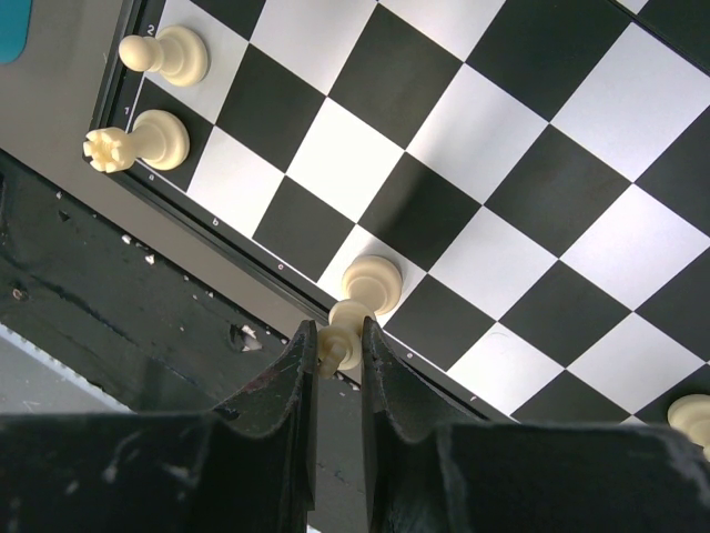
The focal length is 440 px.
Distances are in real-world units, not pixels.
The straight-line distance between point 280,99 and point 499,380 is 6 in.
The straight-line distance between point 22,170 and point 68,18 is 4 in.
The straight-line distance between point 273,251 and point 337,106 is 3 in.
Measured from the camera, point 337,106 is 6 in away.
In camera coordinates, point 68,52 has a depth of 8 in.
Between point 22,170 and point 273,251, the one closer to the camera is point 273,251.
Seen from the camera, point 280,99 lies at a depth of 7 in.
